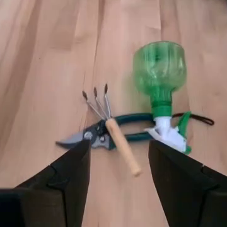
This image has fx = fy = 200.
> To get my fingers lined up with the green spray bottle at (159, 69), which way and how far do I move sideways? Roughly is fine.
Close to 8 centimetres right.
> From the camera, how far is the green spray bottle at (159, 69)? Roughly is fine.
I'd say 32 centimetres.
